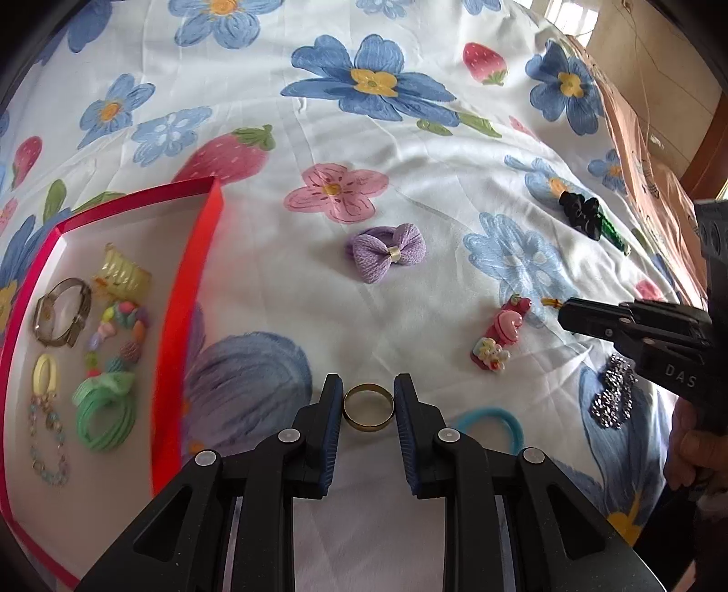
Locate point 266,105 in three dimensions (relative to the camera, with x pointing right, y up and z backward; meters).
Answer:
(-0.130, 0.263, -0.269)

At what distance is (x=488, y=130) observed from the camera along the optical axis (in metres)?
0.350

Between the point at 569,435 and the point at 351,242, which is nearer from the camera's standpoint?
the point at 569,435

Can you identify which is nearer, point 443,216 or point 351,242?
point 351,242

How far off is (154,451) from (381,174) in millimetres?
245

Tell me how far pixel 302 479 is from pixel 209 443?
6.7 cm

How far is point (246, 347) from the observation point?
0.435 ft

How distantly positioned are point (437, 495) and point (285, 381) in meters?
0.085

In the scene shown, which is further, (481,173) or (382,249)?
(481,173)

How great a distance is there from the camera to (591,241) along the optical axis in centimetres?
23.1

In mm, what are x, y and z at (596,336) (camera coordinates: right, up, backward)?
(145, -15, -135)

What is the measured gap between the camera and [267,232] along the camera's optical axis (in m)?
0.179

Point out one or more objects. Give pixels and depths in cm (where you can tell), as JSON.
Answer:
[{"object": "pink heart hair clip", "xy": [501, 335], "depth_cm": 14.9}, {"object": "gold ring", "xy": [369, 406]}, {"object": "red box", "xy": [182, 303], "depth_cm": 12.3}, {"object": "purple bow tie", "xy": [387, 253]}, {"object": "watch", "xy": [62, 314]}, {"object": "silver chain", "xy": [612, 399]}]

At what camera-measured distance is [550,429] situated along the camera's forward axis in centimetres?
12.0

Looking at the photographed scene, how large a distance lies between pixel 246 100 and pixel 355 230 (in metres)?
0.283

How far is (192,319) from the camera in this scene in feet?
0.446

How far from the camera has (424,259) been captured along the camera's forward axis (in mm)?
179

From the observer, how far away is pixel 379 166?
0.226m
